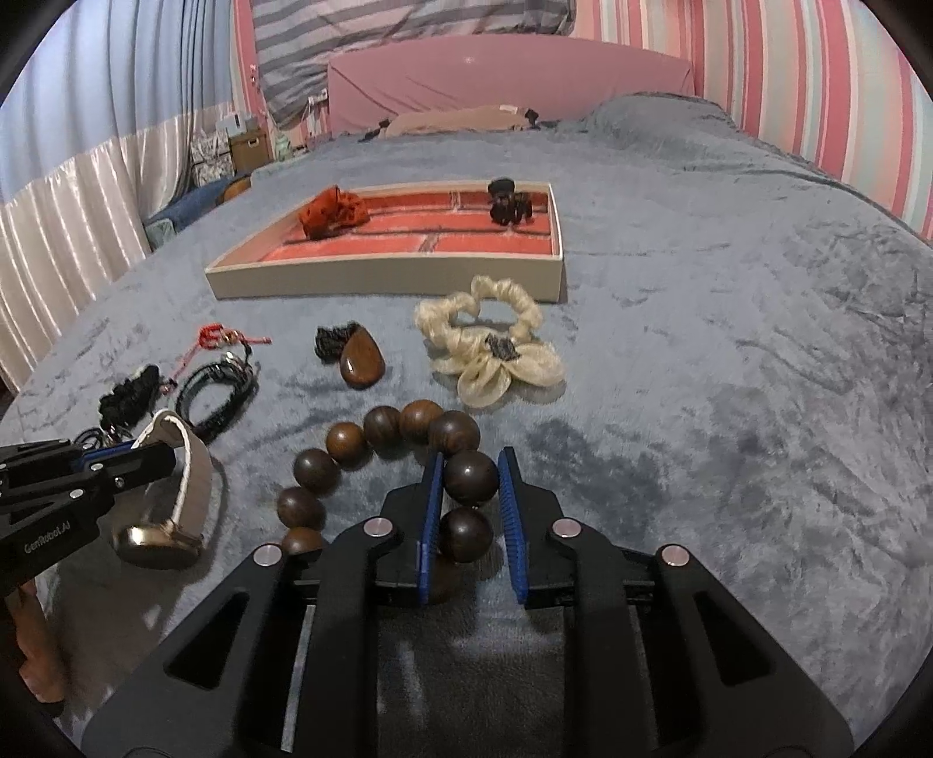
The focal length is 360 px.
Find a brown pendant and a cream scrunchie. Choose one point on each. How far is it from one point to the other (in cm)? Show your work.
Brown pendant: pixel (363, 365), depth: about 19.5 cm
Cream scrunchie: pixel (490, 344), depth: about 18.2 cm
Difference across the image: about 7.0 cm
Depth difference = 19.5 - 18.2 = 1.3 cm
Distance = sqrt(difference across the image^2 + depth difference^2) = sqrt(7.0^2 + 1.3^2) = 7.1 cm
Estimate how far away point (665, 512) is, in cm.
12.9
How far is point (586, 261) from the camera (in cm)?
29.9
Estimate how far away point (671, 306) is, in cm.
23.7
